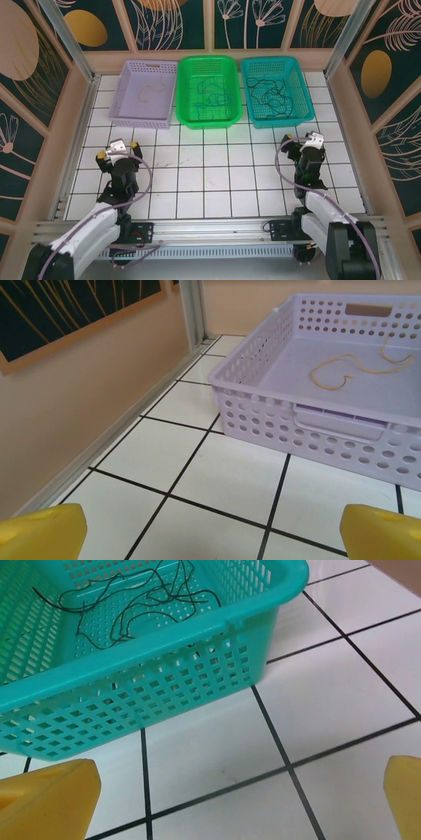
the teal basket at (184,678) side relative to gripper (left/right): left
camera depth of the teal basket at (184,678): 20.0cm
